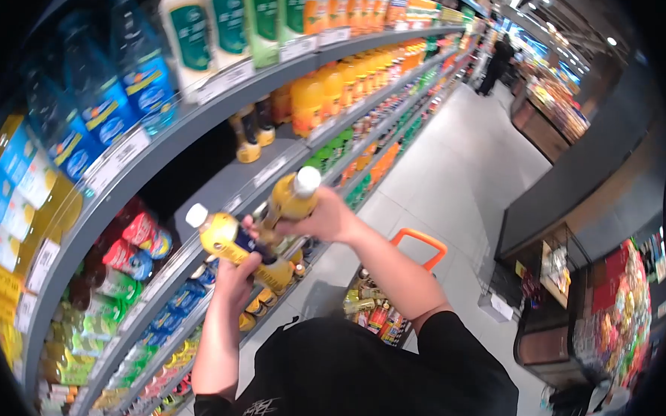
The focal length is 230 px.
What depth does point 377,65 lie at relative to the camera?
0.682 metres

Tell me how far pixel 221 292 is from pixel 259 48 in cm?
40.8

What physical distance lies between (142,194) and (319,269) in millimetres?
1392

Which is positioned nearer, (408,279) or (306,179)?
(306,179)

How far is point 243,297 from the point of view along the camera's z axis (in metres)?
0.359

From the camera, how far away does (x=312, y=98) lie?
20.64 inches

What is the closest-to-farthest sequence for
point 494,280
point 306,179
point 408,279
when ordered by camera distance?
point 306,179
point 408,279
point 494,280

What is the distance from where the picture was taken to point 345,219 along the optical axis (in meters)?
0.358

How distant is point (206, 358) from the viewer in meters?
0.309

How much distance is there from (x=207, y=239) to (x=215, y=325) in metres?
0.166

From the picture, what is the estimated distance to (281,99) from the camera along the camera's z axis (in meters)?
0.592

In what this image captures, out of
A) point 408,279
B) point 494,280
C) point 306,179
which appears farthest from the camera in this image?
point 494,280

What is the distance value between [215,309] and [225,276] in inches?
2.75

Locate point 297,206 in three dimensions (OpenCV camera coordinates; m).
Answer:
(-0.048, -0.002, 0.308)

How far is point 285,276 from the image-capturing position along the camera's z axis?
399 millimetres

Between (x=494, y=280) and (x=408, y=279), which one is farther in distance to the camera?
(x=494, y=280)

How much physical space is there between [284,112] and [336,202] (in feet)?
1.308

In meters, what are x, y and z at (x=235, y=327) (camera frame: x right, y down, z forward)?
(-0.180, 0.218, 0.354)

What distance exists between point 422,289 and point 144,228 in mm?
507

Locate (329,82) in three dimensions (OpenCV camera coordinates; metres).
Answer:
(-0.007, -0.331, 0.543)

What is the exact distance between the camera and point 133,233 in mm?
268

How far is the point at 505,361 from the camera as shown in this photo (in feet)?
4.649
